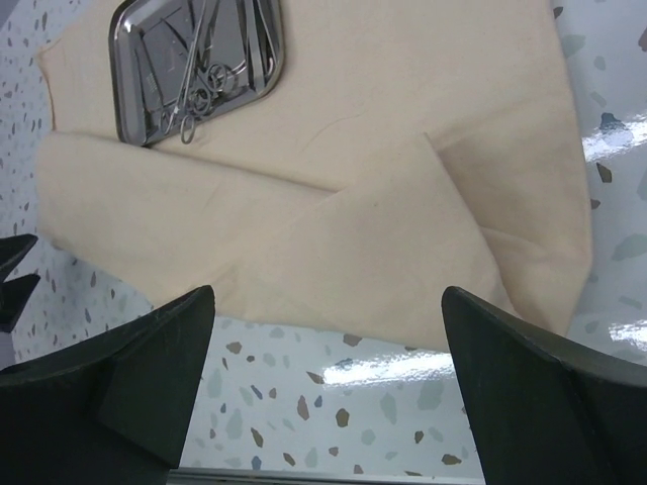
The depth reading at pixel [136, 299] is 46.5 centimetres.
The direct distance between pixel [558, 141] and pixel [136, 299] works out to 44.8 centimetres.
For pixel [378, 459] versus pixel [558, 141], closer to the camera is pixel [558, 141].
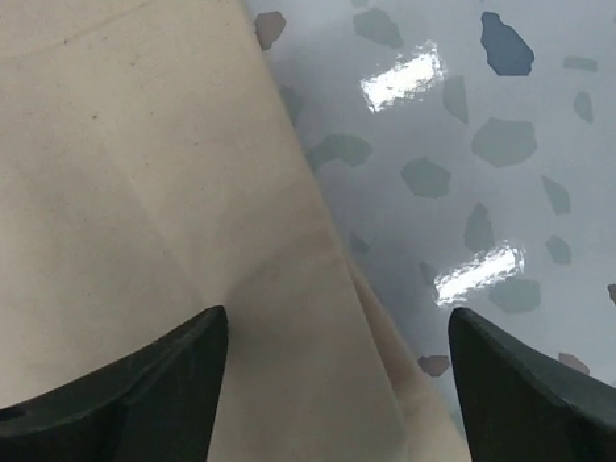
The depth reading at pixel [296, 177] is 15.7 centimetres.
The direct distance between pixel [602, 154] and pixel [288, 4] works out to 10.8 centimetres.
